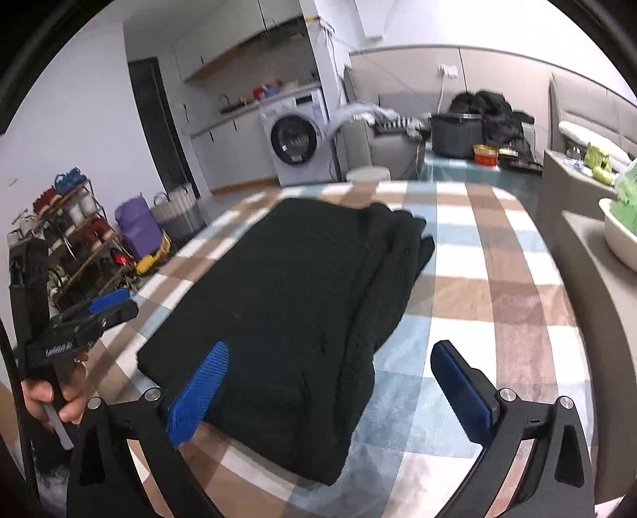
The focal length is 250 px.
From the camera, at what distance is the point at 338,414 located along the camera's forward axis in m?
0.14

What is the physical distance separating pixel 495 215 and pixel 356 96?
85.13 inches

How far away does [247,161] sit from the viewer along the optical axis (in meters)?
2.67

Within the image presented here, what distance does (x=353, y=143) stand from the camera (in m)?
1.79

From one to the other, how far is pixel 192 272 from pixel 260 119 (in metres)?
2.56

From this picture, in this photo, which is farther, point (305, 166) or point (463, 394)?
point (305, 166)

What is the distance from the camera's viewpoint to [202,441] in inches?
6.15

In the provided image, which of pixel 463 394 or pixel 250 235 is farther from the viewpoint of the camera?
pixel 250 235

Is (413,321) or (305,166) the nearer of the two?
(413,321)

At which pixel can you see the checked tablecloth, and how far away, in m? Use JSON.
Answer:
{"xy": [498, 279], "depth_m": 0.246}

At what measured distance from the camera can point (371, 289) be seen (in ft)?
0.77

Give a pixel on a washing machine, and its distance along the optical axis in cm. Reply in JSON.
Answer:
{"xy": [299, 139], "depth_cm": 218.3}

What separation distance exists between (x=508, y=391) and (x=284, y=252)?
300mm

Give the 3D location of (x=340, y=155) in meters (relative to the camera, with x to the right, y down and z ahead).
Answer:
(0.122, -1.101, 2.072)

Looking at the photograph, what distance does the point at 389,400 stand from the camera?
0.560 ft

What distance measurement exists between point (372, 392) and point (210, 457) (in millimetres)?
151

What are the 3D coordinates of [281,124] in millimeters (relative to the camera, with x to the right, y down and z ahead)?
(-463, -1511, 2080)

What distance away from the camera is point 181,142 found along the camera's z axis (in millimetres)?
2659

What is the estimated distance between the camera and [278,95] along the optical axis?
1969mm

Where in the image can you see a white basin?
(621, 235)

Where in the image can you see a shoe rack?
(64, 248)

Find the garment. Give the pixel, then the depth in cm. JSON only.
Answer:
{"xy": [287, 303], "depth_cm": 24.9}
